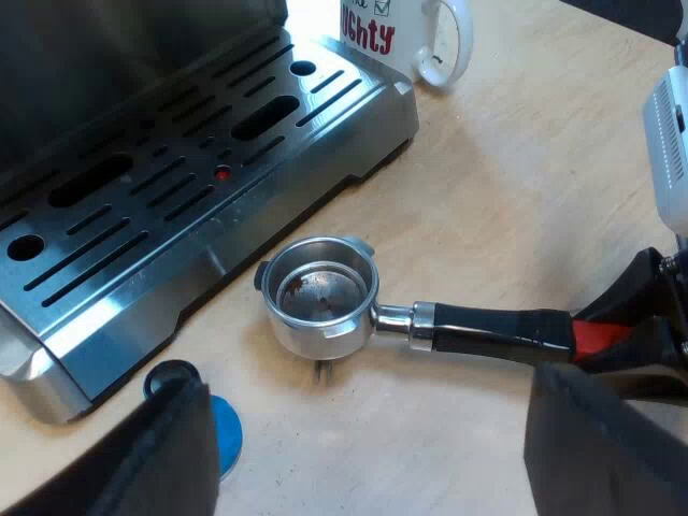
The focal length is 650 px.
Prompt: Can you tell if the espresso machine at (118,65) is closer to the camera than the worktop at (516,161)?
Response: yes

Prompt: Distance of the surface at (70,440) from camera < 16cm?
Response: no

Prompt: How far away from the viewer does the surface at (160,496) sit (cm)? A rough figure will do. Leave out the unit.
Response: 9

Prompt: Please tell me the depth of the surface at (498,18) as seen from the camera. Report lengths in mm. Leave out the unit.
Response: 617

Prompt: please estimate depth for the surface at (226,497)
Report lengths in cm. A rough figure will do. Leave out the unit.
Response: 33

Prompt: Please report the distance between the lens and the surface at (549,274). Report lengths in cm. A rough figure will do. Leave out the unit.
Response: 43

